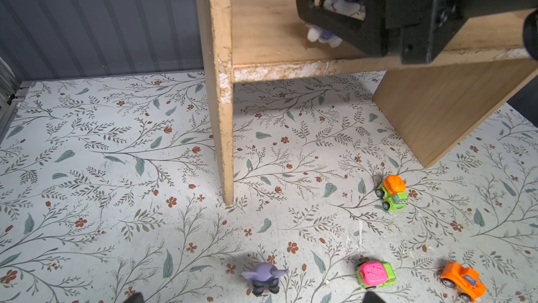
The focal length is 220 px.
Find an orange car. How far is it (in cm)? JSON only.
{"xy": [462, 281], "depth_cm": 28.9}
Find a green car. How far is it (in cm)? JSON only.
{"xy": [393, 192], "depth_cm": 34.7}
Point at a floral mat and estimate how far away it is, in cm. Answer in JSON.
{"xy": [76, 187], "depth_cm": 34.5}
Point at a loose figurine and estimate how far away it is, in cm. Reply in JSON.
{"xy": [263, 281], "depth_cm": 24.5}
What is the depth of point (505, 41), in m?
0.229
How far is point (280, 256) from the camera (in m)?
0.312
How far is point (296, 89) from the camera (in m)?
0.518
